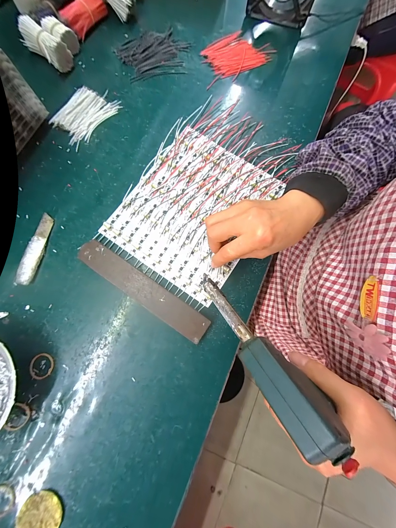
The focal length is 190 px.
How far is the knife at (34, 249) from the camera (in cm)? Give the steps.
Edge pixels: (50, 216), (20, 285)
Real size across the view ~ 10.7 cm
Size in pixels = sqrt((50 - 20)**2 + (285 - 216)**2) = 75 px
Depth = focal length * real size / size in pixels = 190 * 10.7 / 75 = 27.1 cm
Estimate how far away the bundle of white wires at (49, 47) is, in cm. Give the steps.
Edge pixels: (17, 24), (73, 67)
Real size across the view ~ 12.3 cm
Size in pixels = sqrt((73 - 17)**2 + (67 - 24)**2) = 71 px
Depth = focal length * real size / size in pixels = 190 * 12.3 / 71 = 32.9 cm
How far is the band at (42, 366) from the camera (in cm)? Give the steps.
Edge pixels: (41, 352), (41, 380)
Real size across the view ~ 3.4 cm
Size in pixels = 380 - 352 = 28 px
Depth = focal length * real size / size in pixels = 190 * 3.4 / 28 = 23.1 cm
